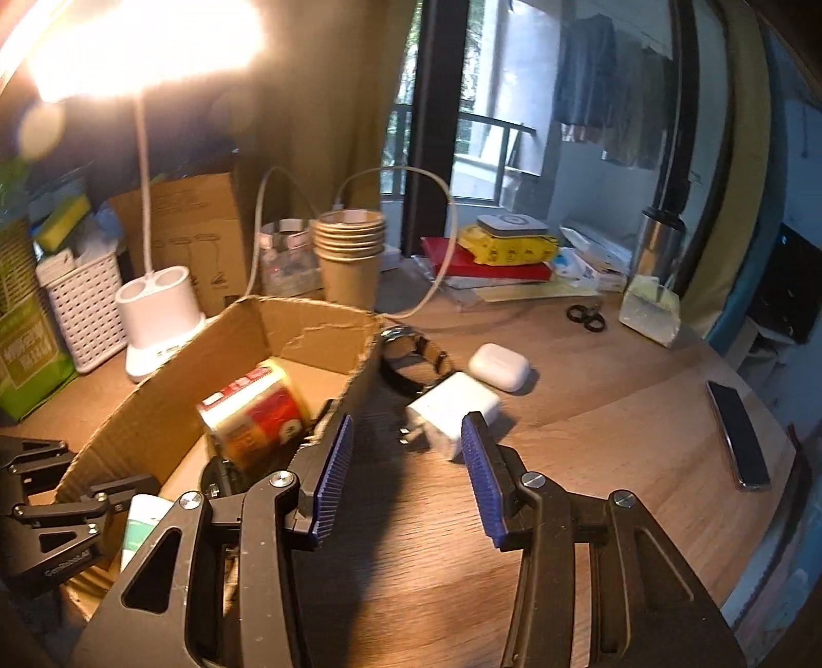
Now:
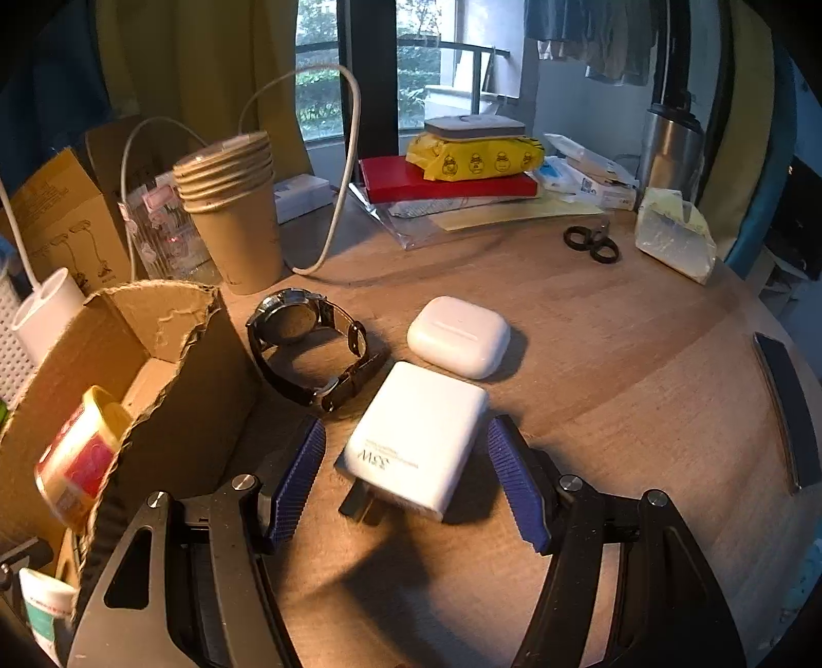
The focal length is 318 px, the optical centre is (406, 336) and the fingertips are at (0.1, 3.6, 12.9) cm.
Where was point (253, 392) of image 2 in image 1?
[375, 388]
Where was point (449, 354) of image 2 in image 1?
[493, 376]
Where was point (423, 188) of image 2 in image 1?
[473, 268]
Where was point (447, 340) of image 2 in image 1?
[493, 368]
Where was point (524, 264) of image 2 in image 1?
[538, 329]
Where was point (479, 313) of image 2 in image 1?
[513, 355]
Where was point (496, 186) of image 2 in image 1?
[522, 271]
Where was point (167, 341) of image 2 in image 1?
[302, 345]
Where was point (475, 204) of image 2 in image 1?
[506, 283]
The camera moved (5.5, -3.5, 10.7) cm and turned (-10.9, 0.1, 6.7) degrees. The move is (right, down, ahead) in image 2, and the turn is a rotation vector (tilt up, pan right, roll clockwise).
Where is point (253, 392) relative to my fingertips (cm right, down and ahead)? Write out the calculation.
Same point in image 1: (375, 388)
Lens distortion: too large to triangulate
Depth by eye ≈ 14.7 cm
Right of the camera ≈ -7.9 cm
Down from the camera ≈ 2.9 cm
From the fingertips = (right, down, depth) - fingertips = (-7.9, 2.9, 14.7) - (0.1, 3.6, 12.9) = (-8.0, -0.7, 1.8) cm
Would closing now pinch that exact spot? no
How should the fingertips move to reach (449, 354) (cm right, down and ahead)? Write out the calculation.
Same point in image 1: (493, 376)
Lens distortion: small
Corrected for the turn = (493, 376) rotated by (10.9, -0.1, -6.7) degrees = (493, 305)
Disparity in y = 305 - 354 = -49 px
Pixels from centre = 305 - 336 = -31 px
Depth = (focal length · move down - pixels from centre · move ahead) / disparity = (318 · (-3.5) - (-31) · 10.7) / (-49) = (-1113 - (-331.7)) / (-49) = -781.3 / (-49) = 15.9 cm
Right of the camera = (x - centre x) · depth / focal length = (449 - 406) · 15.9 / 318 = 2.2 cm
Down from the camera = (y - centre y) · depth / focal length = (354 - 336) · 15.9 / 318 = 0.9 cm
From the fingertips = (right, down, depth) - fingertips = (2.2, 0.9, 15.9) - (0.1, 3.6, 12.9) = (2.1, -2.7, 3.0) cm
Would closing now pinch that exact spot? no
